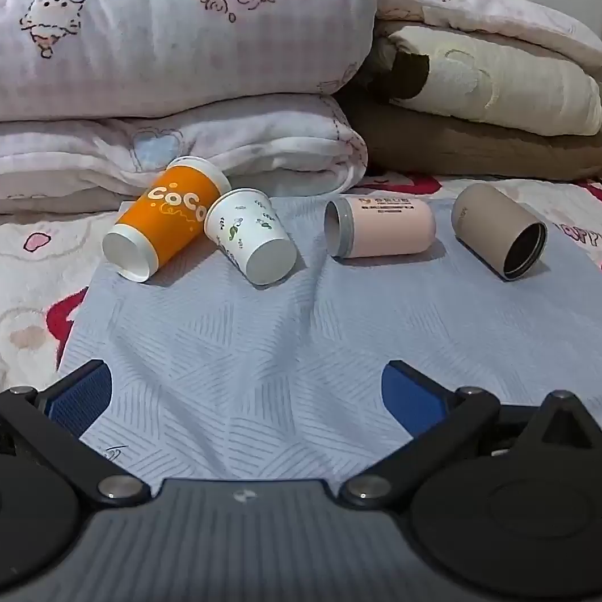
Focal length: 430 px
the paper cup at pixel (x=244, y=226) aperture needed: 5.8 cm
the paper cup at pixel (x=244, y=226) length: 9.7 cm
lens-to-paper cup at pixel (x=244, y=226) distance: 38.2 cm
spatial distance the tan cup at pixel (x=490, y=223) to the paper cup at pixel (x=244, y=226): 25.9 cm
